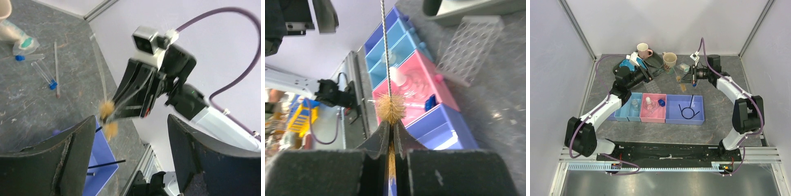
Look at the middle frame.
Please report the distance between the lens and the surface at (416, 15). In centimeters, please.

around 52 cm

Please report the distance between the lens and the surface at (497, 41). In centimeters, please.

around 31 cm

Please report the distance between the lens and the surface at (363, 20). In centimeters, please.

around 73 cm

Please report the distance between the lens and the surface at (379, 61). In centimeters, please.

around 46 cm

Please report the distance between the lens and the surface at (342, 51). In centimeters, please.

around 82 cm

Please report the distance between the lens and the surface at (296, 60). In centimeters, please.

around 79 cm

